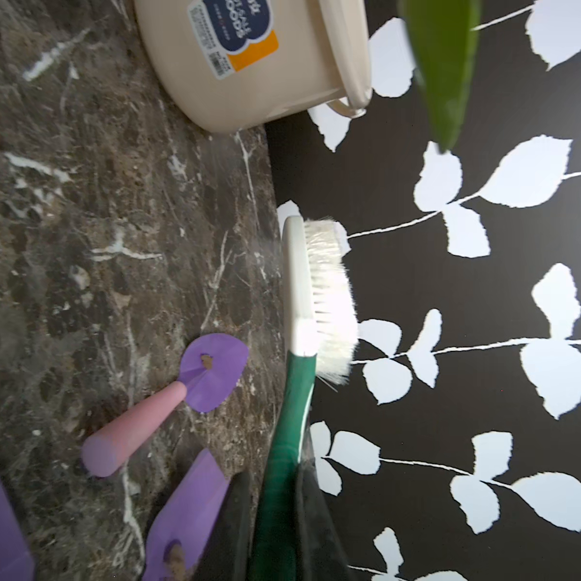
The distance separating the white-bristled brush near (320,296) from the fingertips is 0.066m.
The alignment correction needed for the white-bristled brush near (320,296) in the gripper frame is 0.021m right and 0.030m up.
